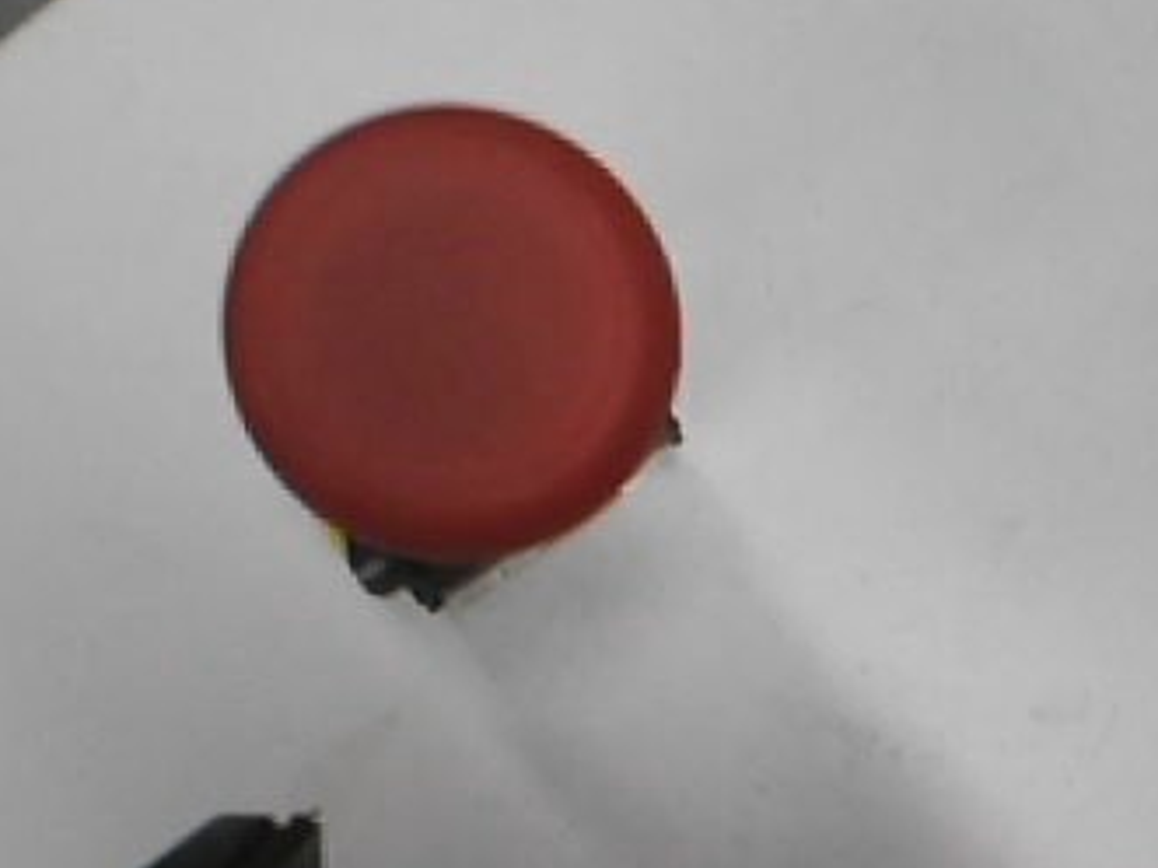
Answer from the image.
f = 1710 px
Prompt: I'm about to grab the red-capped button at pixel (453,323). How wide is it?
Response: Around 3.8 cm.

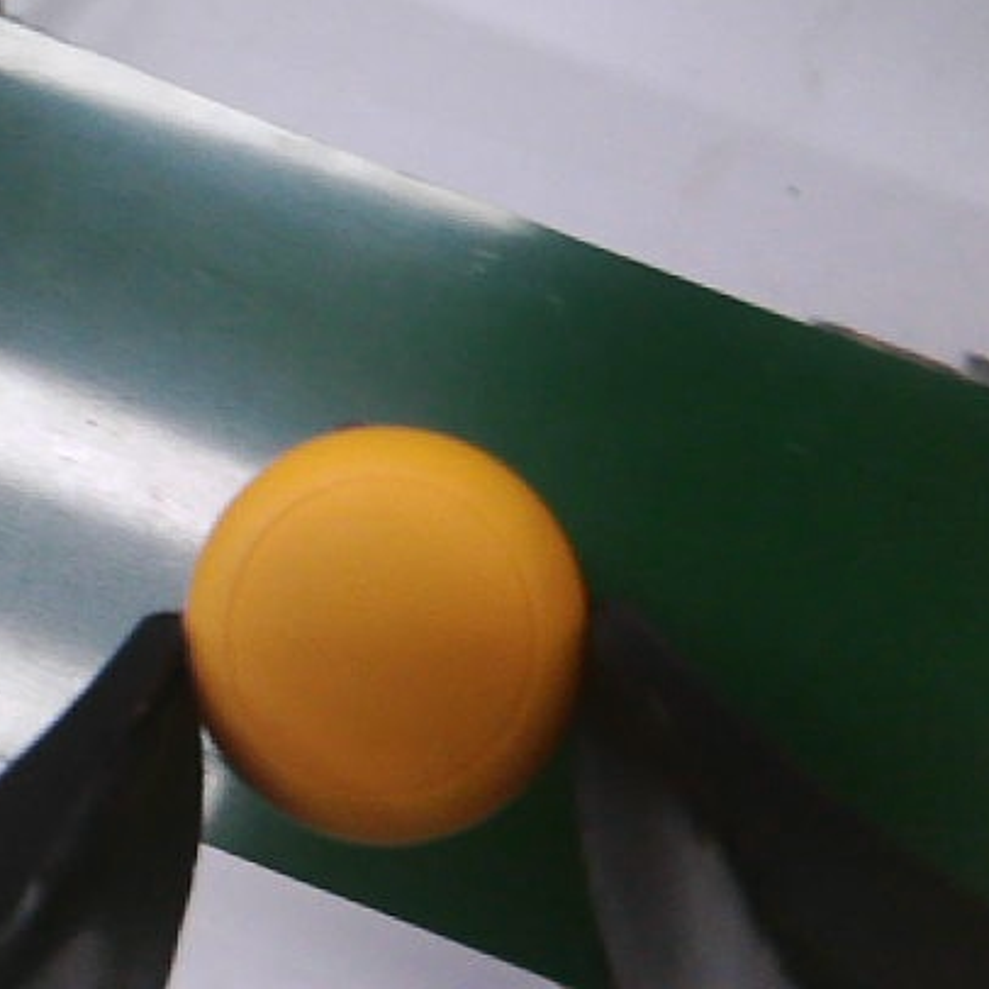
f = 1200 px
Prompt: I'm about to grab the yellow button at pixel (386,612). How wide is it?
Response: Around 3.6 cm.

